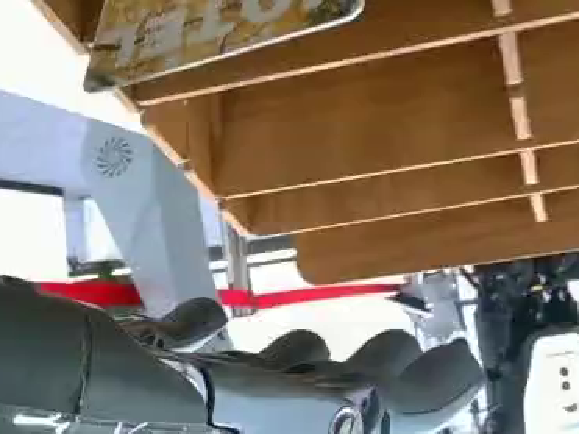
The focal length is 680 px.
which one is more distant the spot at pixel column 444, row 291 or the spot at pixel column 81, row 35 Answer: The spot at pixel column 444, row 291 lies farther out.
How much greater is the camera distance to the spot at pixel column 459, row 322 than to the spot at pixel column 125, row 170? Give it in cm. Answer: Just about 53 cm.
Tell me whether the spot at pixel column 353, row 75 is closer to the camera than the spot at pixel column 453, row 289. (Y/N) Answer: Y
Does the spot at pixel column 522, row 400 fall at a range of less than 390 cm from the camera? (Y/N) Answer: Y
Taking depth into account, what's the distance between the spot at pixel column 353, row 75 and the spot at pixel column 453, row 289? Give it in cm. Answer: They're about 195 cm apart.
